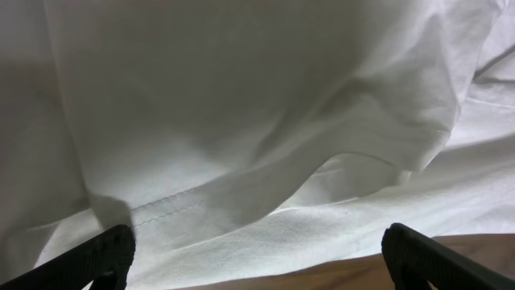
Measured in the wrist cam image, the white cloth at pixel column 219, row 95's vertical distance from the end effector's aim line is 5 centimetres up.
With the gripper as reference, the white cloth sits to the left.
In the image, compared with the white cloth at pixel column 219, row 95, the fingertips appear lower.
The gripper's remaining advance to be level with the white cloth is 3 centimetres.
